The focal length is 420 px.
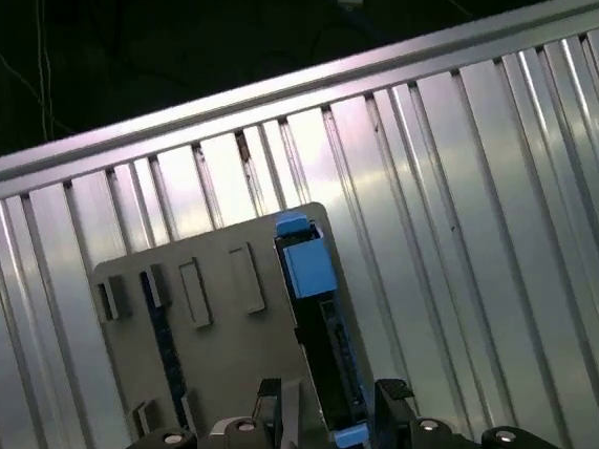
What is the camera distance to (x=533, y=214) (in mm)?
362

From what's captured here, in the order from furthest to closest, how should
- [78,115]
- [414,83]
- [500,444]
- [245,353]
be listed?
[78,115] > [414,83] > [245,353] > [500,444]

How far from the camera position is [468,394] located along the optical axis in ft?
1.16

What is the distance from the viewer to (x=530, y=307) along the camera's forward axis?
35.9cm

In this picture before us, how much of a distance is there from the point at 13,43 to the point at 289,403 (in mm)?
1428

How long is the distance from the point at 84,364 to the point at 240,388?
0.462ft

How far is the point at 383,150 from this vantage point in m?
0.37

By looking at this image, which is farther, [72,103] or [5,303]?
[72,103]

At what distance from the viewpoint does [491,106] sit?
369 millimetres

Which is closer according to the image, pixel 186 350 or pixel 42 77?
pixel 186 350

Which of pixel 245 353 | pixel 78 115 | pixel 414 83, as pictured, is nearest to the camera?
pixel 245 353

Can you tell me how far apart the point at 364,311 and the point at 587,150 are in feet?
0.80

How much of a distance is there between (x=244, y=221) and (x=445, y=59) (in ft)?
0.75

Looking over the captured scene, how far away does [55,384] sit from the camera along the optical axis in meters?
0.36

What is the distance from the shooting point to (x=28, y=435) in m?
0.36

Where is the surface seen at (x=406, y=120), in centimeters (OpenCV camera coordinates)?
(9.5, -9.2, 37.0)

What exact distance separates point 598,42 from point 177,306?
0.44 m

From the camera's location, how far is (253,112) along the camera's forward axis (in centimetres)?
37.1

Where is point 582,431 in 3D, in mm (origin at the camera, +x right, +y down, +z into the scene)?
(245, 179, 349)

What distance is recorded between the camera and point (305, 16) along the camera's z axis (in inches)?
47.36

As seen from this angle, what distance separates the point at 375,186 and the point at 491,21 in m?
0.18

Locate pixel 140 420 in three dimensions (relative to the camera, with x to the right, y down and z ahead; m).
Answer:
(-0.129, 0.158, 0.331)

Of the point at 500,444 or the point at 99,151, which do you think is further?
the point at 99,151
